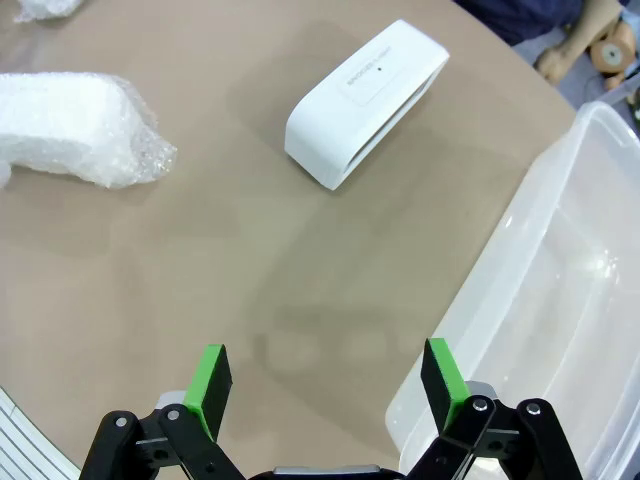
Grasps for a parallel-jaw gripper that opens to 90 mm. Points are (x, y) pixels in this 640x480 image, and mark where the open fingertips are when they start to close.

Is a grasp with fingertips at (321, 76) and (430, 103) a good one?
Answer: Yes

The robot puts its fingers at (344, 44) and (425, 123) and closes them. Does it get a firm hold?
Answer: Yes

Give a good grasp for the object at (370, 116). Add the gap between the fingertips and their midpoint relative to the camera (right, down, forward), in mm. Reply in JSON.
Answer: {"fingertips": [[323, 65], [412, 135]], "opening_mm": 84, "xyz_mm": [34, -108, 249]}

